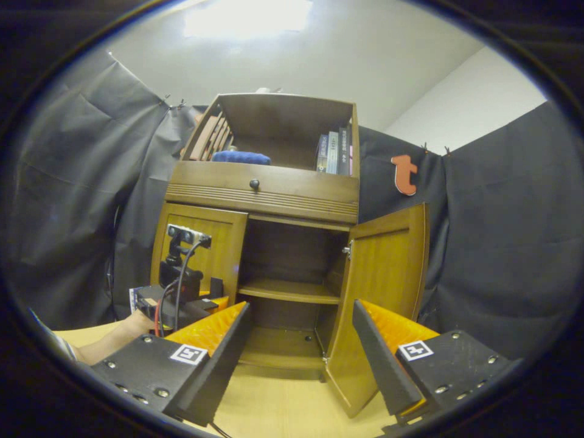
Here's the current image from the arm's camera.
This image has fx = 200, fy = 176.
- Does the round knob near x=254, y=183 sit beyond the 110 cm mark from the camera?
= No
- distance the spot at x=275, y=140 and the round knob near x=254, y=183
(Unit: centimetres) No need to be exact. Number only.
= 59
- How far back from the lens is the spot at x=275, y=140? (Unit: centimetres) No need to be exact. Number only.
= 95
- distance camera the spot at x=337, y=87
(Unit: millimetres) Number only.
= 1775
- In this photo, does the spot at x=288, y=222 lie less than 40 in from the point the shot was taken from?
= Yes
